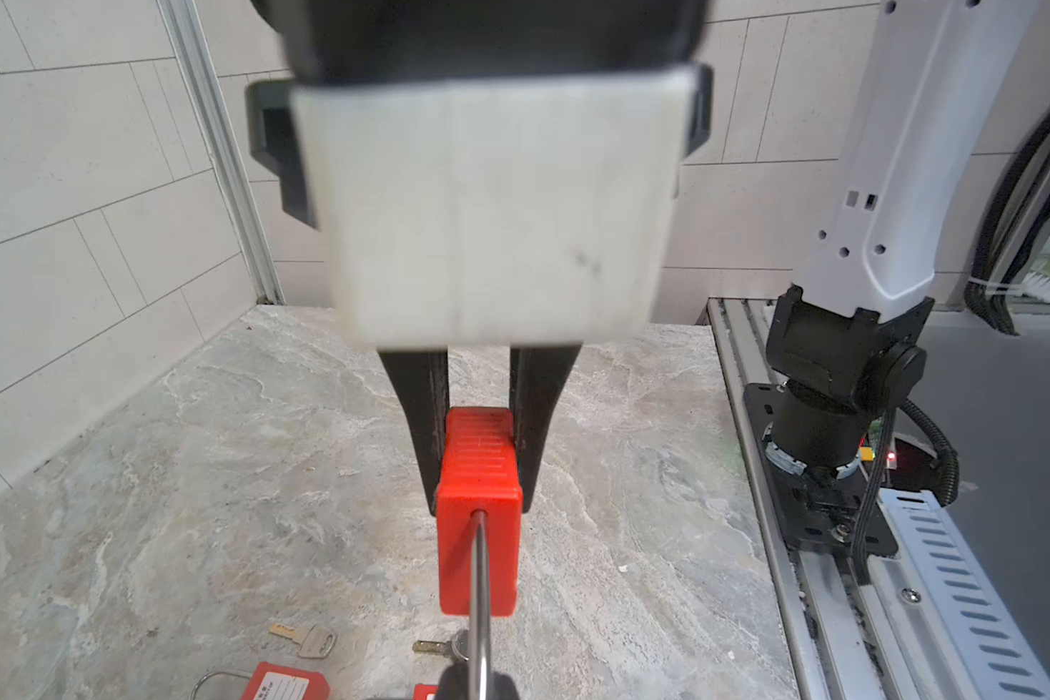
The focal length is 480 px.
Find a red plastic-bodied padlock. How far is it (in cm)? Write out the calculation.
Pixel: (477, 483)
Edge pixels: (437, 512), (521, 512)
Span in the image = 521 - 437 = 84 px
Actual span ≈ 1.9 cm
Depth = focal length · actual span / span in the image = 480 · 1.9 / 84 = 10.9 cm
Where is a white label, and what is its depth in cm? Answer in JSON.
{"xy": [282, 688], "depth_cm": 29.6}
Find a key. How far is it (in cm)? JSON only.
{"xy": [315, 641], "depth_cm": 33.8}
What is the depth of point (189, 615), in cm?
36.7
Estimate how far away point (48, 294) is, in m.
0.551
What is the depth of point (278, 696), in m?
0.294
